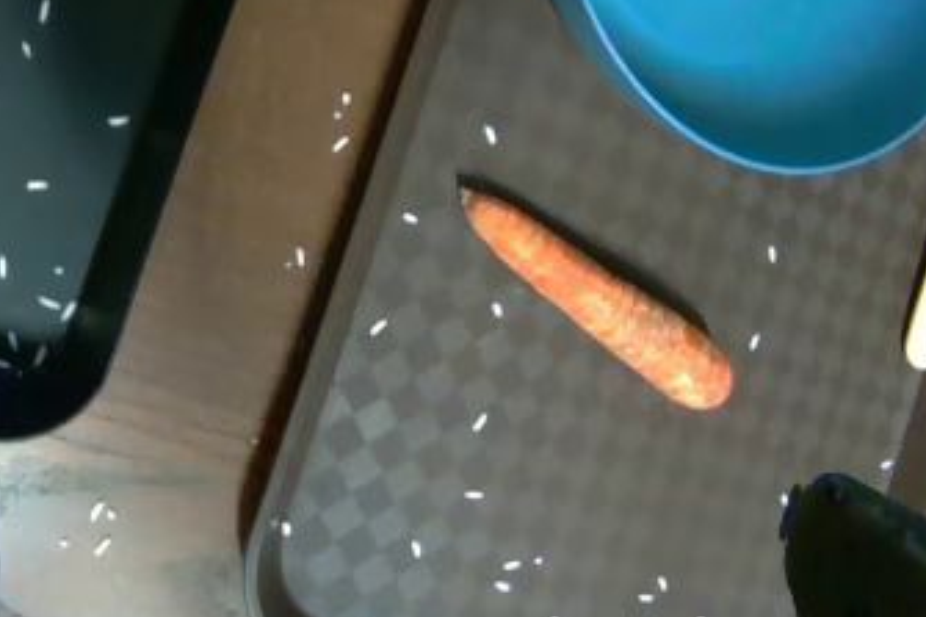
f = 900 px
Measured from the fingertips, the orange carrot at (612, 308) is 25 cm away.
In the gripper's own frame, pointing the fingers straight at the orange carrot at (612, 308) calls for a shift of 8 cm to the right and 10 cm down.
